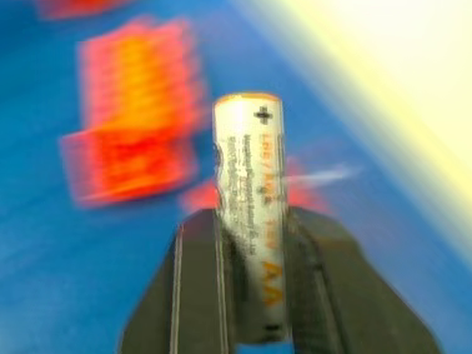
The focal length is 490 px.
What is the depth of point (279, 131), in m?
0.098
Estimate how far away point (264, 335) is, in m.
0.088
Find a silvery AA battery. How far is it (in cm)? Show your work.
Location: (247, 119)
Edge pixels: (247, 93), (259, 341)
Size in pixels = √((259 − 247)² + (341 − 93)²) = 248 px
Physical size ≈ 4.7 cm
Distance = focal length × physical size / size in pixels = 490 × 4.7 / 248 = 9.3 cm
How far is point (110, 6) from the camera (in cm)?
24.1
